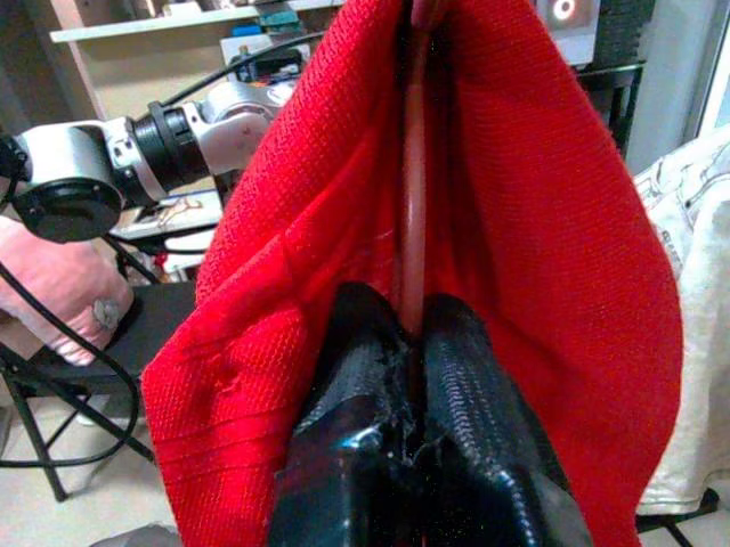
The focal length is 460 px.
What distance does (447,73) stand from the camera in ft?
0.293

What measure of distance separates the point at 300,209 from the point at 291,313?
18 millimetres

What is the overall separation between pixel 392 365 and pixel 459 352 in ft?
0.034

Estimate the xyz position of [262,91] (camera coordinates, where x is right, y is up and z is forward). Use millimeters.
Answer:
(-76, 135, 352)

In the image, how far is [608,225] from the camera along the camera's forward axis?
0.307 feet

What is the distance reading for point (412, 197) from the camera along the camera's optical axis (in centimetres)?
8.7

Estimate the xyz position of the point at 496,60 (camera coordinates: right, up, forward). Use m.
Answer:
(0.024, 0.037, 0.083)

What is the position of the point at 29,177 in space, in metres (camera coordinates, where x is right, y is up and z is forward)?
(-0.213, 0.058, 0.294)

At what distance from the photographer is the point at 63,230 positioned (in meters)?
0.321

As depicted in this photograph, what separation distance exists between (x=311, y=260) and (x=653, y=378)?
88 mm

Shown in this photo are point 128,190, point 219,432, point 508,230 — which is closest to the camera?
point 219,432

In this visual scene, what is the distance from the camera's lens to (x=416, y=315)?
0.083 metres

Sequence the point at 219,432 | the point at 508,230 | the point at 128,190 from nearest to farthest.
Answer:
the point at 219,432 < the point at 508,230 < the point at 128,190

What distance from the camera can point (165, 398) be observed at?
0.071m

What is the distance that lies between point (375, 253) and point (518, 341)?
0.146 ft

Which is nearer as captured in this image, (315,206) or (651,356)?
(315,206)

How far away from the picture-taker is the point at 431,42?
0.280 ft

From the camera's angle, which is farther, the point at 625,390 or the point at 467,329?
the point at 625,390

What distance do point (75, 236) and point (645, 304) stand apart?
1.160 ft

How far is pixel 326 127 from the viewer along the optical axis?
7.8 cm

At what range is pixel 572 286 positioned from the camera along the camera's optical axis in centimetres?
9.8

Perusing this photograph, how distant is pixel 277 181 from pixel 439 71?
4.0 cm
